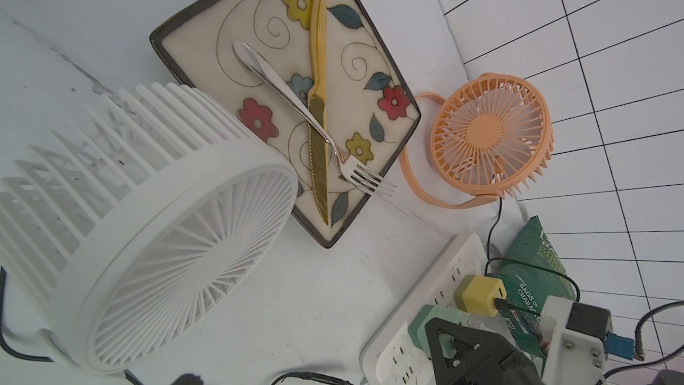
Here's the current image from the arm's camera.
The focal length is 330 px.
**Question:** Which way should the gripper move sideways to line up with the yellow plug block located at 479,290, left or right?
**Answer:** right

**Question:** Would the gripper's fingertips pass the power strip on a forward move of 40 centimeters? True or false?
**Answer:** True

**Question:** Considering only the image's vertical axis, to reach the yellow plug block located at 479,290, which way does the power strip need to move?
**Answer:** up

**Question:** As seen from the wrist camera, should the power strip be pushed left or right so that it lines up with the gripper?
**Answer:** left

